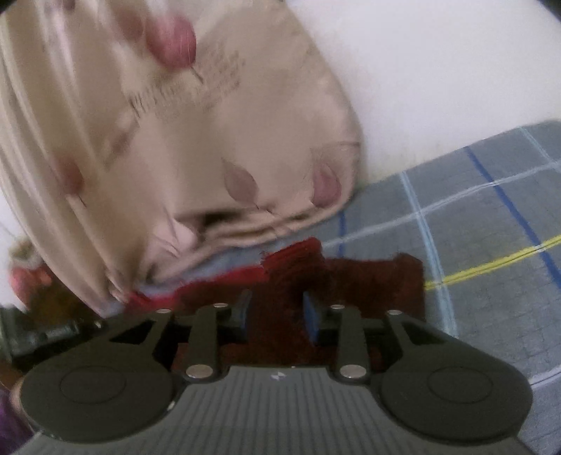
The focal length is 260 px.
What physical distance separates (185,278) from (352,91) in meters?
0.45

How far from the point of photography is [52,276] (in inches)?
36.38

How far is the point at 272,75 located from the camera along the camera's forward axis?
322 mm

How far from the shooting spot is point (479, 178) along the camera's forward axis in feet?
0.79

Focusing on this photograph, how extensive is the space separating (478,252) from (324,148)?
0.846 feet

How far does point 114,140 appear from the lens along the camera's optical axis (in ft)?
1.62

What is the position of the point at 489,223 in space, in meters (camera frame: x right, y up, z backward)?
(0.219, 0.010, -0.195)

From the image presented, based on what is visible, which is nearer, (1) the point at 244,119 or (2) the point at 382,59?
(2) the point at 382,59

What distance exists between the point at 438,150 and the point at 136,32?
51.0 centimetres

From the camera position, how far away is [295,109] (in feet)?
1.14

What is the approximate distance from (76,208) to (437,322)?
0.68 m

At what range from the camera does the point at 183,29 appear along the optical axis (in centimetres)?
29.5

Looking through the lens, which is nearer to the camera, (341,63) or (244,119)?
(341,63)

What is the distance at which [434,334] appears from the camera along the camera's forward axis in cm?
6.7

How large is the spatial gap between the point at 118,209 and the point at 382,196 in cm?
59.4

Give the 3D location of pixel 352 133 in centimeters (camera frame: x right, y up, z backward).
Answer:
(11.0, 14.1, -33.5)

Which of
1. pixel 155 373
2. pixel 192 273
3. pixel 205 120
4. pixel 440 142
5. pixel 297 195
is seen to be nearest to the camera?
pixel 155 373

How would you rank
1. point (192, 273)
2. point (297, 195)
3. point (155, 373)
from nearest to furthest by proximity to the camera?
point (155, 373) < point (297, 195) < point (192, 273)

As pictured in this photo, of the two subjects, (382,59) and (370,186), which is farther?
(370,186)

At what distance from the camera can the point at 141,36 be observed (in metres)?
0.28

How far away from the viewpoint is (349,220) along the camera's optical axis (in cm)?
34.9

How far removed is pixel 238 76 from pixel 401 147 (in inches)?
10.47

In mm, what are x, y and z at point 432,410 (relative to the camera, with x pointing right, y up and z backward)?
(34, -38, -38)
